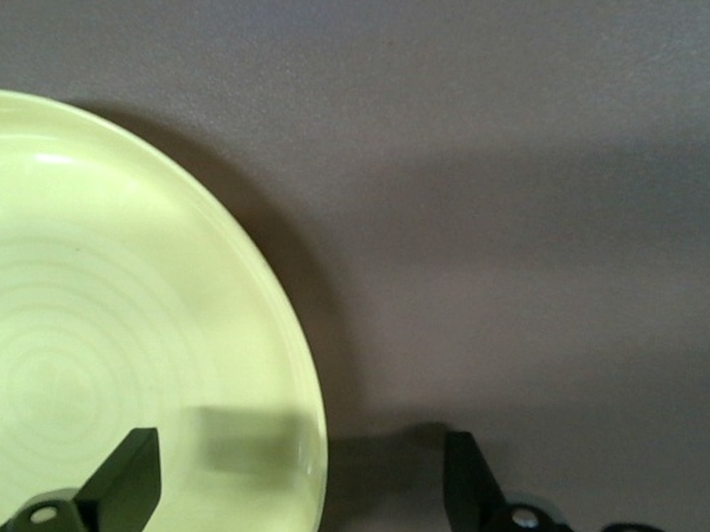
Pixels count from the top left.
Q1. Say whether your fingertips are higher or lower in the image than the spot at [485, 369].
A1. lower

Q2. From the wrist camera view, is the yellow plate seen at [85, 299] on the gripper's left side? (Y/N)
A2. Y

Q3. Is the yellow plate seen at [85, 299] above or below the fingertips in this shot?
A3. above

